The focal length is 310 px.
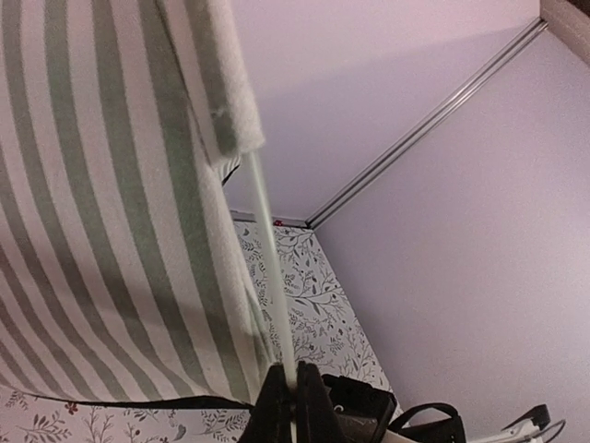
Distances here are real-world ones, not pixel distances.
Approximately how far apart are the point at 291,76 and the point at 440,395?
83.2 centimetres

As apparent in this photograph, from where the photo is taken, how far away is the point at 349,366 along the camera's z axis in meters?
0.672

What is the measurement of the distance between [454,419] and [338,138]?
602 mm

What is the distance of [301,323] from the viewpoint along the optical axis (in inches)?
25.95

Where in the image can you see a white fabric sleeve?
(226, 83)

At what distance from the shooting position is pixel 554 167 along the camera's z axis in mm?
566

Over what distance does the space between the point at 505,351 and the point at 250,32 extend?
0.848 metres

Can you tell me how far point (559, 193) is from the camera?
0.556 m

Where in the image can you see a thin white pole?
[272,268]

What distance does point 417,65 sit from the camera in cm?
58.3

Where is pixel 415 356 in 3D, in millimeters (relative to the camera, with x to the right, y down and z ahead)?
(330, 373, 744)

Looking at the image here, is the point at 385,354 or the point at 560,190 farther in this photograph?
the point at 385,354

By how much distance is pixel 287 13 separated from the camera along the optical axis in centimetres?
38.7

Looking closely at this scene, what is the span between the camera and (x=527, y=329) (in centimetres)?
57.0

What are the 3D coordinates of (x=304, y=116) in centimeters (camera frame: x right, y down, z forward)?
(2.4, -19.5, 59.0)

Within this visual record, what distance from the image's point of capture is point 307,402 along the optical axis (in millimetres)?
69

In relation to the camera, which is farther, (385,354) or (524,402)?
(385,354)

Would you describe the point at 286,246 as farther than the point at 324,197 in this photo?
No

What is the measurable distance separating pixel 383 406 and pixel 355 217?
75.8 centimetres
